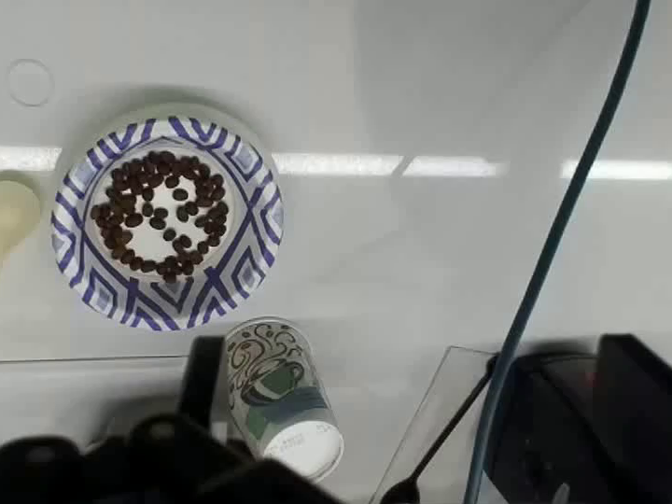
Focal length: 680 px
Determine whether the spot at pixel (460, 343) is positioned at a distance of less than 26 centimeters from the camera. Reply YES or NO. NO
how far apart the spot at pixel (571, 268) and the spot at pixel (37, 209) 44.6 centimeters
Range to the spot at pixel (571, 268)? 62.5 centimeters
